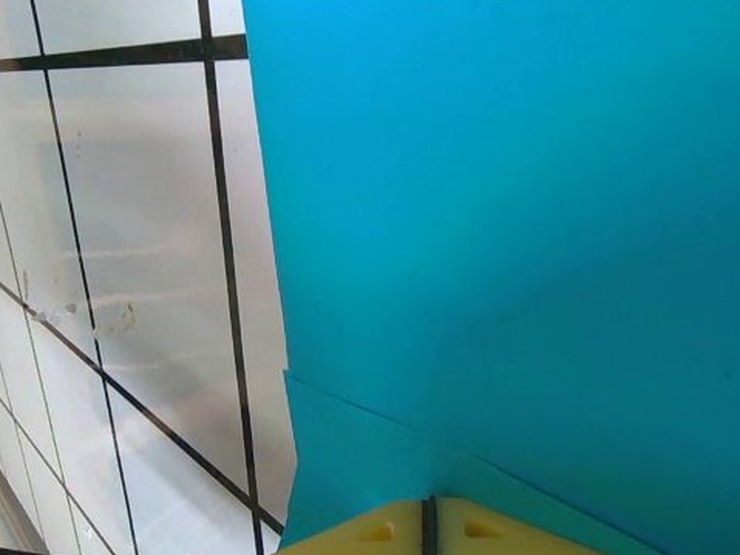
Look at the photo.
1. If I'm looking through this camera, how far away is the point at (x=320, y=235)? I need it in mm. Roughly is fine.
98
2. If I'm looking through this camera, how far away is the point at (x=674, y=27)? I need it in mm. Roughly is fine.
52
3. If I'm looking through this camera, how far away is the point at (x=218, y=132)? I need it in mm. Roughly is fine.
119
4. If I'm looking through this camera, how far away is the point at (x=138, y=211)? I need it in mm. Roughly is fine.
158
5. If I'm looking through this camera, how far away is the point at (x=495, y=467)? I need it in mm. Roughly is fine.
80
